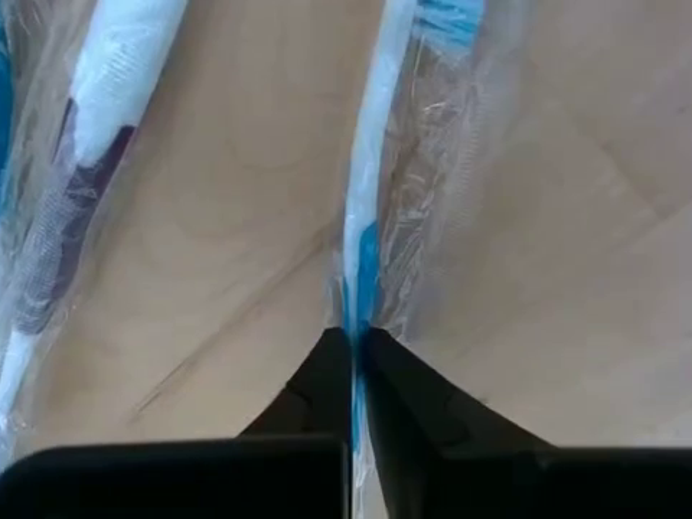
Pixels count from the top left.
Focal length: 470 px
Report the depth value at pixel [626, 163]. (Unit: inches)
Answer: Looks like 3.8 in.
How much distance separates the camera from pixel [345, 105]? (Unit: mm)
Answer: It's roughly 94 mm from the lens.
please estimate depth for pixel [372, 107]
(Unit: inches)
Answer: About 3.6 in.
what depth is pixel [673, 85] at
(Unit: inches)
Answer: 3.5 in or so.
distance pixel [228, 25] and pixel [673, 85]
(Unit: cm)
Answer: About 8.3 cm apart.
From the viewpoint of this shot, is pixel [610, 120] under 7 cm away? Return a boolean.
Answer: False
